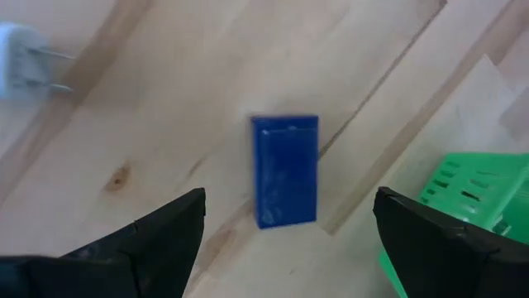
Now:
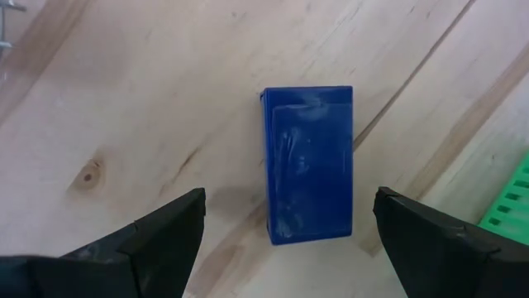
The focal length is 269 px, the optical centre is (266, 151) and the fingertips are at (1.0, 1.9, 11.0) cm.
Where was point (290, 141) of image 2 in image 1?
[273, 155]
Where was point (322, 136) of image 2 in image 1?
[296, 152]
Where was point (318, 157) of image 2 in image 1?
[293, 166]
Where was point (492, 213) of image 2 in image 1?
[422, 194]
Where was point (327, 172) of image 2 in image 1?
[299, 177]
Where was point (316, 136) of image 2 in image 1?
[292, 152]
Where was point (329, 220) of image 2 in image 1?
[300, 210]
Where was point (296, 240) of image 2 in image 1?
[276, 225]
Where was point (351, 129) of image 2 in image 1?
[317, 146]
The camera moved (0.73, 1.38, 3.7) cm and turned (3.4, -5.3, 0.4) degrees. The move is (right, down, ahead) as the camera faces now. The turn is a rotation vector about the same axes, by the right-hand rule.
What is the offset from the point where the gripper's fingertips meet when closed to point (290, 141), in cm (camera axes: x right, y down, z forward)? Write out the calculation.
Same point in image 1: (273, 155)
Lens distortion: small
Corrected for the turn = (273, 155) rotated by (-3.4, 5.3, -0.4) degrees = (298, 171)
Shift in y = 171 − 141 = 30 px
Pixels from centre = 171 − 151 = 20 px
Depth = (focal length × move down − pixels from centre × move ahead) / shift = (269 × 1.38 − 20 × 3.7) / 30 = (371.22 − 74) / 30 = 297.22 / 30 = 9.9 cm
Right of the camera = (x − centre x) × depth / focal length = (290 − 266) × 9.9 / 269 = 0.9 cm
Down from the camera = (y − centre y) × depth / focal length = (141 − 151) × 9.9 / 269 = -0.4 cm
From the fingertips = (right, down, depth) − fingertips = (0.9, -0.4, 9.9) − (1.0, 1.9, 11.0) = (-0.1, -2.3, -1.1) cm
Between the fingers? no
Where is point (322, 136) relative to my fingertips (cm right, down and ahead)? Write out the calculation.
Same point in image 1: (296, 152)
Lens distortion: small
Corrected for the turn = (296, 152) rotated by (-3.4, 5.3, -0.4) degrees = (322, 168)
Shift in y = 168 − 136 = 32 px
Pixels from centre = 168 − 151 = 17 px
Depth = (focal length × move down − pixels from centre × move ahead) / shift = (269 × 1.38 − 17 × 3.7) / 32 = (371.22 − 62.9) / 32 = 308.32 / 32 = 9.6 cm
Right of the camera = (x − centre x) × depth / focal length = (322 − 266) × 9.6 / 269 = 2.0 cm
Down from the camera = (y − centre y) × depth / focal length = (136 − 151) × 9.6 / 269 = -0.5 cm
From the fingertips = (right, down, depth) − fingertips = (2.0, -0.5, 9.6) − (1.0, 1.9, 11.0) = (1.0, -2.4, -1.4) cm
Between the fingers? no
